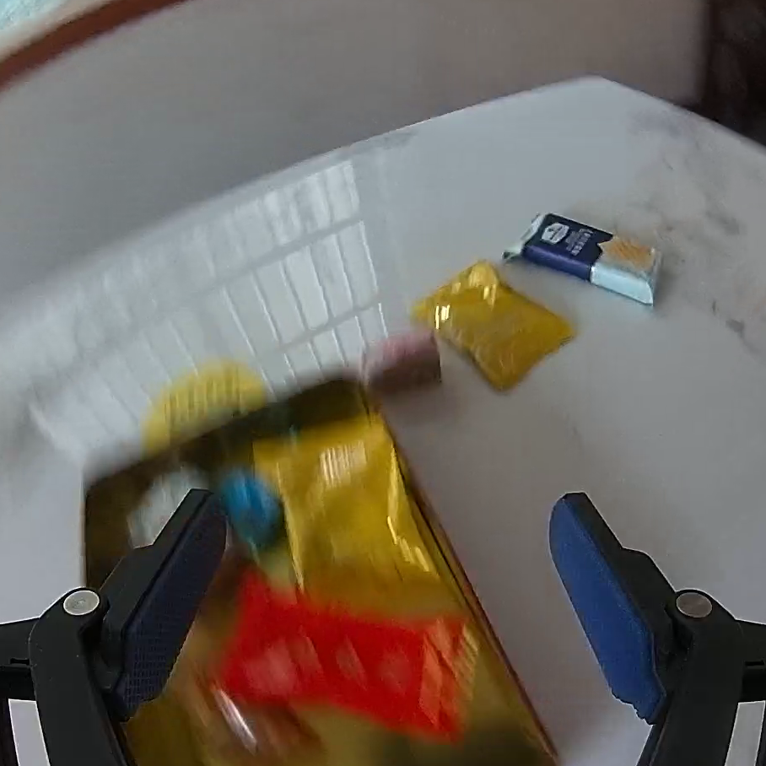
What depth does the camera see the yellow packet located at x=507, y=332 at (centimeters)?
33 cm
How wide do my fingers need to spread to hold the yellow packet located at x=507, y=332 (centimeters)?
8 cm
